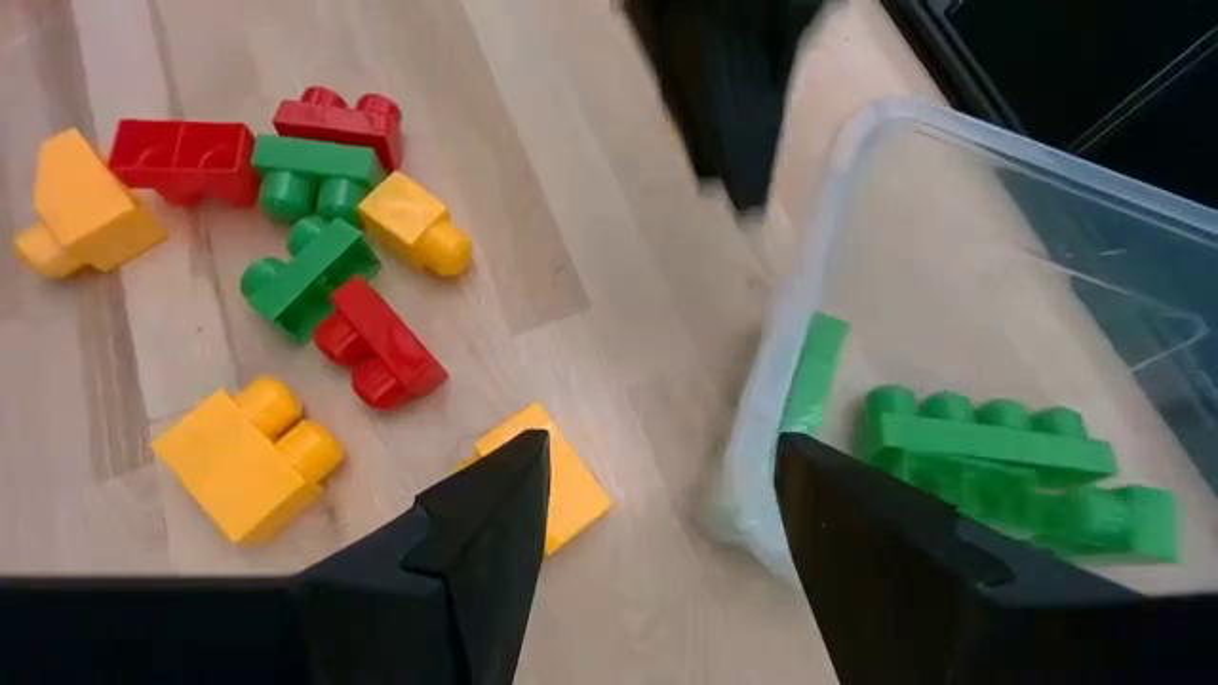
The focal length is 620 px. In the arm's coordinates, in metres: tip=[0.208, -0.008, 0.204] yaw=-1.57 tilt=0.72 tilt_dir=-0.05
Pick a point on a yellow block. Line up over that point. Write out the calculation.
Yellow block: pixel (404, 215)
Spot straight below the gripper: (614, 535)
Error right in the picture: about -0.114 m
Error up in the picture: about 0.160 m
Picture right, in the arm's axes = (cos(yaw), sin(yaw)) = (cos(-1.57), sin(-1.57)) = (0.001, -1.000)
Picture up, in the arm's axes = (-sin(yaw), cos(yaw)) = (1.000, 0.001)
Move = error right * picture right + error up * picture up = -0.114 * (0.001, -1.000) + 0.160 * (1.000, 0.001) = (0.160, 0.114) m
Goal = tip + move = (0.208, -0.008) + (0.160, 0.114) = (0.368, 0.106) m
Distance to move = sqrt(0.160^2 + 0.114^2) = 0.196 m
Lined up to begin with (within 0.02 m)? 0.196 >= 0.02, so no
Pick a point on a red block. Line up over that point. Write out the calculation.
Red block: pixel (366, 339)
Spot straight below the gripper: (614, 535)
Error right in the picture: about -0.124 m
Error up in the picture: about 0.090 m
Picture right, in the arm's axes = (cos(yaw), sin(yaw)) = (cos(-1.57), sin(-1.57)) = (0.001, -1.000)
Picture up, in the arm's axes = (-sin(yaw), cos(yaw)) = (1.000, 0.001)
Move = error right * picture right + error up * picture up = -0.124 * (0.001, -1.000) + 0.090 * (1.000, 0.001) = (0.090, 0.124) m
Goal = tip + move = (0.208, -0.008) + (0.090, 0.124) = (0.298, 0.116) m
Distance to move = sqrt(0.090^2 + 0.124^2) = 0.153 m
Lined up to begin with (within 0.02 m)? 0.153 >= 0.02, so no
